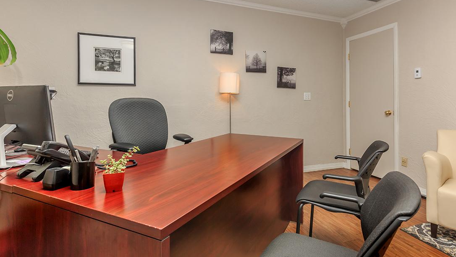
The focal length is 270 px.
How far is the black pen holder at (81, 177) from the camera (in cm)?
97.2
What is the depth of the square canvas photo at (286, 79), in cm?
423.0
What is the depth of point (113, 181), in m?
0.953
